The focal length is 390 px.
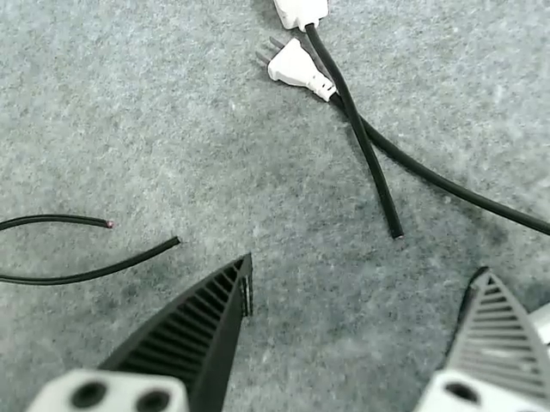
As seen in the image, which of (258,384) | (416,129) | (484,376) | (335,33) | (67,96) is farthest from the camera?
(67,96)

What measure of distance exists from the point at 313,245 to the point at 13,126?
0.705 ft

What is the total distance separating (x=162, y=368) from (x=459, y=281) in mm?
136

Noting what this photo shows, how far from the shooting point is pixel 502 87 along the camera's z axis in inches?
7.66

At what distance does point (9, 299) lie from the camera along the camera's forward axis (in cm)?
21.5

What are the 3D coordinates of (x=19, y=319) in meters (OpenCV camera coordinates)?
(-0.138, 0.061, 0.210)

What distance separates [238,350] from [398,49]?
17.8 cm

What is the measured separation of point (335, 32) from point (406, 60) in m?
0.045

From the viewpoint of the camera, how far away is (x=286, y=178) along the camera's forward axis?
20.3cm

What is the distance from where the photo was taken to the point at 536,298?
163 millimetres

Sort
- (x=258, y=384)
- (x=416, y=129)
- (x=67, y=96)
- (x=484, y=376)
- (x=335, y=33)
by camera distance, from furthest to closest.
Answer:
1. (x=67, y=96)
2. (x=335, y=33)
3. (x=416, y=129)
4. (x=258, y=384)
5. (x=484, y=376)

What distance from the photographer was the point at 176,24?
0.831 feet

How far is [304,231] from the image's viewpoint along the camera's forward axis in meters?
0.192

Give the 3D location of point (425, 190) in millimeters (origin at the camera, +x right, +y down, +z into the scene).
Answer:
(72, -8, 186)

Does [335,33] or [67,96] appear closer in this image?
[335,33]

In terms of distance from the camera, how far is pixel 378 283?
0.578 feet

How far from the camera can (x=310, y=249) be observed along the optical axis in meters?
0.188

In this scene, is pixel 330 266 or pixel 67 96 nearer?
pixel 330 266

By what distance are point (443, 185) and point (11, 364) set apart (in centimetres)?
23.6

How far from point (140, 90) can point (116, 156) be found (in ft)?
0.149

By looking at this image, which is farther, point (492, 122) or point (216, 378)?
point (492, 122)

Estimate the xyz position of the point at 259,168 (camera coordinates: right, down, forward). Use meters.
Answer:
(-0.008, -0.020, 0.208)

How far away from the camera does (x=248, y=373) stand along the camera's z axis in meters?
0.176
